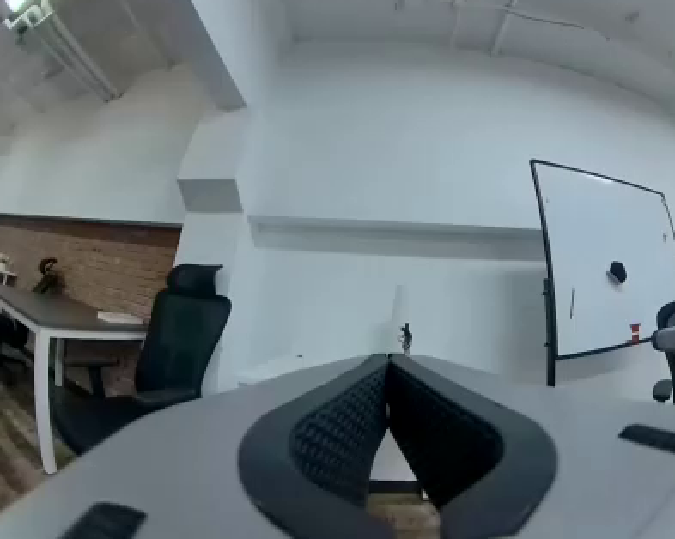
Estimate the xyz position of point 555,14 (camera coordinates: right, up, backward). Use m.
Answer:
(1.545, 1.846, -0.900)

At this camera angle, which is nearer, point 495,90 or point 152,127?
point 495,90

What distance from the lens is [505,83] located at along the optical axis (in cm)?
138.0

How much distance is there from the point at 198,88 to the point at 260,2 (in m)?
1.005

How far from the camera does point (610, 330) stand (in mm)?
799

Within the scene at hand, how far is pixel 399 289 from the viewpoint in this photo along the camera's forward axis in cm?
120.4

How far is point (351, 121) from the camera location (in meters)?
1.491

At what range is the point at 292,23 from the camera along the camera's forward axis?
1585mm

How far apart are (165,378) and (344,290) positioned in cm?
98.9

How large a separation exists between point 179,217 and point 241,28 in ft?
4.084

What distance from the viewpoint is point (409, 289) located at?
4.280ft

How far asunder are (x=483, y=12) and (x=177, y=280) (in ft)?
8.851

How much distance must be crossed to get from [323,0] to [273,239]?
1.856 meters

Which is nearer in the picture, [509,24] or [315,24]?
[509,24]

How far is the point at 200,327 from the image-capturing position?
118.8 centimetres

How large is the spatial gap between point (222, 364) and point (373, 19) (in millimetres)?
2564

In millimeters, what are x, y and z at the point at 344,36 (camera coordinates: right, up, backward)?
(-22, 1925, -1652)

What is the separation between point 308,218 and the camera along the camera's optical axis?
4.686ft

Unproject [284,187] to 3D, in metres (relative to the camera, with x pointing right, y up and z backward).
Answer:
(-0.320, 0.467, -1.469)

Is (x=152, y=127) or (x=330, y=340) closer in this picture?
(x=330, y=340)

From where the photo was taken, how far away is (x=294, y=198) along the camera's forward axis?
1446 millimetres
